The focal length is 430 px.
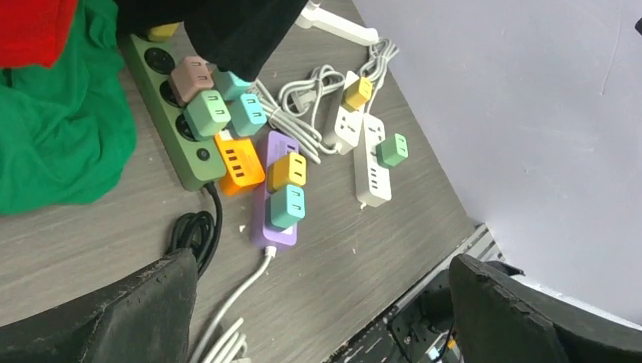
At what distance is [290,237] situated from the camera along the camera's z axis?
52.7 cm

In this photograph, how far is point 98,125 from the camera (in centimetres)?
42.5

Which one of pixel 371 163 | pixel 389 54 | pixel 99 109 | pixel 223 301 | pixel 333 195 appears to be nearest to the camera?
pixel 99 109

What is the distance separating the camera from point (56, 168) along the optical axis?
15.03 inches

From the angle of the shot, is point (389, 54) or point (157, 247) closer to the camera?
point (157, 247)

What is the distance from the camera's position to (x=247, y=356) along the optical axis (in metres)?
0.463

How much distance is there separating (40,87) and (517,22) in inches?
28.71

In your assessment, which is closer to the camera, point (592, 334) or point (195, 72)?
point (592, 334)

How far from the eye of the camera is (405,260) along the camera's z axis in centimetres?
69.6

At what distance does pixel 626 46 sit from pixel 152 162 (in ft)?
2.366

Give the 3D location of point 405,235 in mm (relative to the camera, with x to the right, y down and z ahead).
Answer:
(142, 91, 724)

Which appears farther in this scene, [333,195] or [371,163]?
[371,163]

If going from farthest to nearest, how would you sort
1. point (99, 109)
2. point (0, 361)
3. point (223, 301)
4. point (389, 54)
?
point (389, 54) → point (223, 301) → point (99, 109) → point (0, 361)

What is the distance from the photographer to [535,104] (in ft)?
2.556

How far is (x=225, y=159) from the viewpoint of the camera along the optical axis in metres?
0.515

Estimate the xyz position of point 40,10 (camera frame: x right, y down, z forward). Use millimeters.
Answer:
(-185, -112, 290)

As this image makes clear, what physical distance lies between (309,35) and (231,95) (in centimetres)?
31.1

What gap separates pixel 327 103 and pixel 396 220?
22.6 cm

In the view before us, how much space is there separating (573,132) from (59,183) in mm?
776

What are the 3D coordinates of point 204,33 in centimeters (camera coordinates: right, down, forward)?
(-9.5, -12.0, 35.8)

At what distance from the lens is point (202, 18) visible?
0.354m

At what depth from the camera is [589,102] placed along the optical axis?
0.727 m

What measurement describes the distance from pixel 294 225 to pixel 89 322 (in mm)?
459
